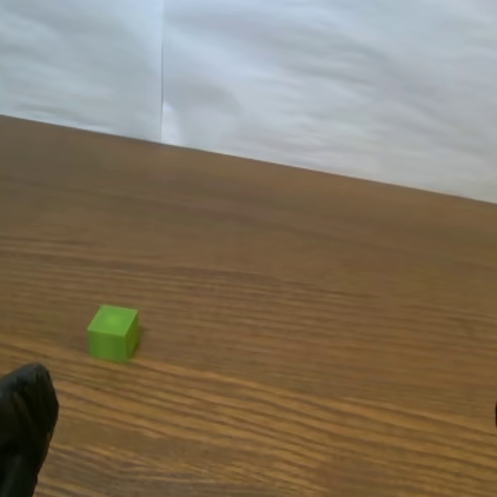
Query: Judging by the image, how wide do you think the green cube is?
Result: 3.5 cm
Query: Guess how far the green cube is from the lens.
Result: 30.3 cm
